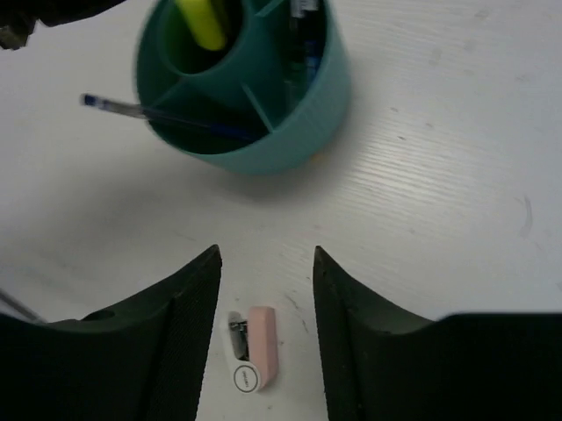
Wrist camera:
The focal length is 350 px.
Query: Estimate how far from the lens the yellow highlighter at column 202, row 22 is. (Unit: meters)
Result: 0.202 m.
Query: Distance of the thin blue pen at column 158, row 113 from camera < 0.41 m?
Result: Yes.
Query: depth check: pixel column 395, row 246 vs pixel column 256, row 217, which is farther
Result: Pixel column 256, row 217.
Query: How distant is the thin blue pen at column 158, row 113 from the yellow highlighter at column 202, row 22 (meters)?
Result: 0.070 m.
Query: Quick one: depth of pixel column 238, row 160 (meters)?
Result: 0.236 m.
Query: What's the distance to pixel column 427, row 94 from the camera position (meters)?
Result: 0.269 m.
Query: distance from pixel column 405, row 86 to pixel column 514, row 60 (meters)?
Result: 0.077 m.
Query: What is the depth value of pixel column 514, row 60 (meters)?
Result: 0.251 m.
